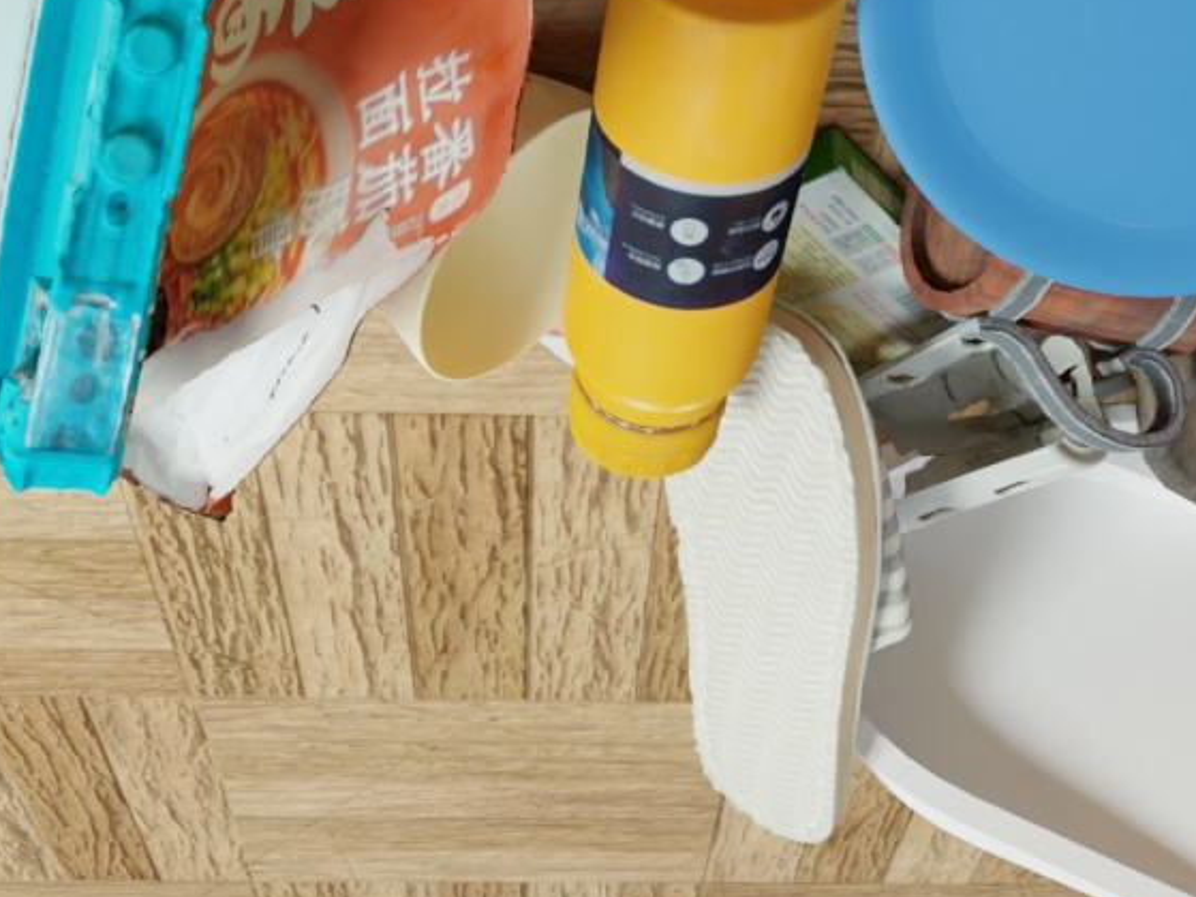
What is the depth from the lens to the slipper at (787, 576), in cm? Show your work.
Edges: (776, 311), (776, 837)
Real size parallel to the image plane ~ 22.5 cm
Size in pixels = 837 - 311 = 526 px
Focal length ~ 1960 px
Distance = focal length * real size / size in pixels = 1960 * 22.5 / 526 = 83.8 cm
